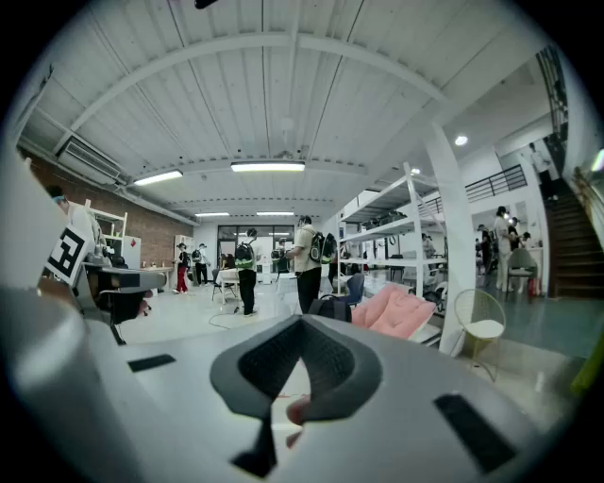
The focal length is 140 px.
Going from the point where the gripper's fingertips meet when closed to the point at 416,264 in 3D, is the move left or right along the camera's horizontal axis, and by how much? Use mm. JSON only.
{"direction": "right", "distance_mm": 1042}

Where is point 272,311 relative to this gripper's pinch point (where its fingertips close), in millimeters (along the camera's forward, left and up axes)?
(2576, 615, -1287)

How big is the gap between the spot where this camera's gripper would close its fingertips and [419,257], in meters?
1.424

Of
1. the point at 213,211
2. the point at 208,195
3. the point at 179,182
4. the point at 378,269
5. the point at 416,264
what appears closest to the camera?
the point at 416,264

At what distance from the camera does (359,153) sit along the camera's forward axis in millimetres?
2237

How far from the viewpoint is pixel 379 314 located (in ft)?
3.076

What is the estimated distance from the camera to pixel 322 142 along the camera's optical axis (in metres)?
2.026

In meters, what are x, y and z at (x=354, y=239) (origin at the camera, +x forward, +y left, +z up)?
(2.550, -0.944, 0.111)

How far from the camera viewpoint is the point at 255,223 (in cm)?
513.4

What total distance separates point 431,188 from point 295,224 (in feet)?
14.269

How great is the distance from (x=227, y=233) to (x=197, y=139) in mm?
3768

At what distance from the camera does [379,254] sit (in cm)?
683.6

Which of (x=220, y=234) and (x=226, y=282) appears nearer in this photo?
(x=226, y=282)

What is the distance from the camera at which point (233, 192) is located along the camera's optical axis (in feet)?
12.310

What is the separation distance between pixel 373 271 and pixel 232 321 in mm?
6336

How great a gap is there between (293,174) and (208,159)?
1.769 meters

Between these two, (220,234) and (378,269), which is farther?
(378,269)

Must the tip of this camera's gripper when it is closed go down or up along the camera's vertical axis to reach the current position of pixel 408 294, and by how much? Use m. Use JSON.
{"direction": "down", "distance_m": 0.285}

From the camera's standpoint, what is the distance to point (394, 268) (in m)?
3.476

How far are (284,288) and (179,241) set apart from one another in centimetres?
485.0

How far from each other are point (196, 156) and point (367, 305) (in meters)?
3.410

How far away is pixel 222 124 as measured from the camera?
149.1 centimetres

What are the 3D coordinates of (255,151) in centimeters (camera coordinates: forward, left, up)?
(214.8, 83.2, 162.9)

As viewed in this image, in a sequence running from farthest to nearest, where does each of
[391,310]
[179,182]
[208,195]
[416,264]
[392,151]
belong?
[208,195] → [179,182] → [392,151] → [416,264] → [391,310]

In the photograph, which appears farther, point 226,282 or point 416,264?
point 226,282

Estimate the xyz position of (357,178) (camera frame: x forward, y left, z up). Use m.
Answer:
(3.048, -1.262, 1.556)

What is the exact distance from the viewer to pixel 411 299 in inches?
28.46
